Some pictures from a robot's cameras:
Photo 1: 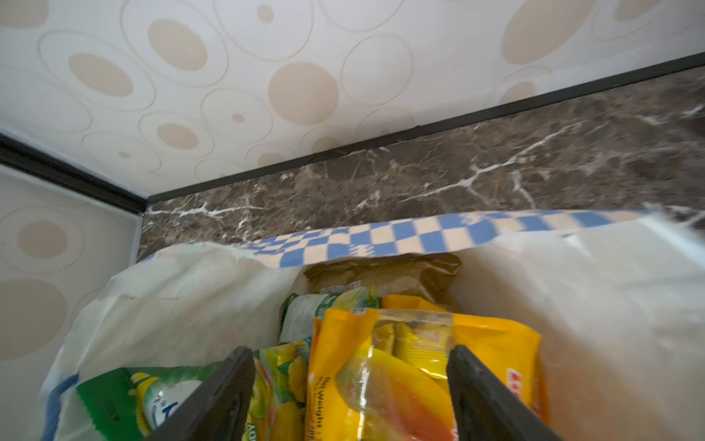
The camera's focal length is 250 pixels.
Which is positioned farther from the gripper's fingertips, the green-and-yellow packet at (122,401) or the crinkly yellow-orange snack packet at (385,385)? The green-and-yellow packet
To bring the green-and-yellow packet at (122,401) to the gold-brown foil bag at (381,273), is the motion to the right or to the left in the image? Right
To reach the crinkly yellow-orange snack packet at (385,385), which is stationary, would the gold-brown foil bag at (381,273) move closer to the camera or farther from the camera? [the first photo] Closer
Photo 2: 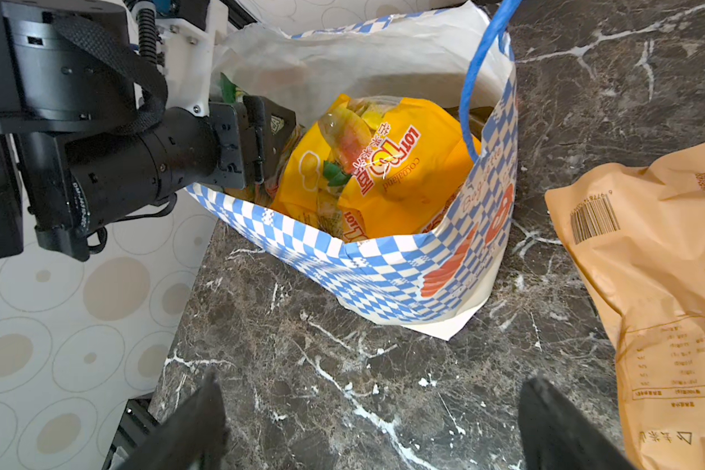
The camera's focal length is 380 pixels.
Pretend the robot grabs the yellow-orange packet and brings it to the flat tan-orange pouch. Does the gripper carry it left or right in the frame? Right
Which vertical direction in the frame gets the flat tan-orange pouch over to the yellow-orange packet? Up
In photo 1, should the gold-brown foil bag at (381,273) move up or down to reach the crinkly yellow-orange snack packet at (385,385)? Down
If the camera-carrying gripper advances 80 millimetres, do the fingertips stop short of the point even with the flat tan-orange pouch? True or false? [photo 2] True
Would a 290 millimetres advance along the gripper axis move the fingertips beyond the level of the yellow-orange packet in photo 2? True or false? True
